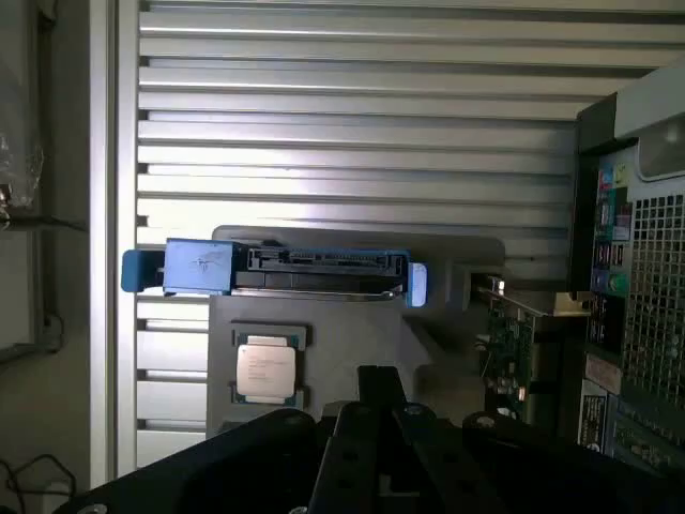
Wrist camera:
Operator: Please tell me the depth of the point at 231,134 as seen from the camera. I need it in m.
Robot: 0.315
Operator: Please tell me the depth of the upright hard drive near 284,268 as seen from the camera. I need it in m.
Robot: 0.165
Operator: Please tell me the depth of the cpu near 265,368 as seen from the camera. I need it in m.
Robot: 0.303
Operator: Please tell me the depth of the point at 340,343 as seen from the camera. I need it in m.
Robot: 0.314
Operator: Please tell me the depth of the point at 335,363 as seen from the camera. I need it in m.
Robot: 0.315
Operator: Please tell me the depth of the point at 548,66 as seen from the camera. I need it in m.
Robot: 0.306
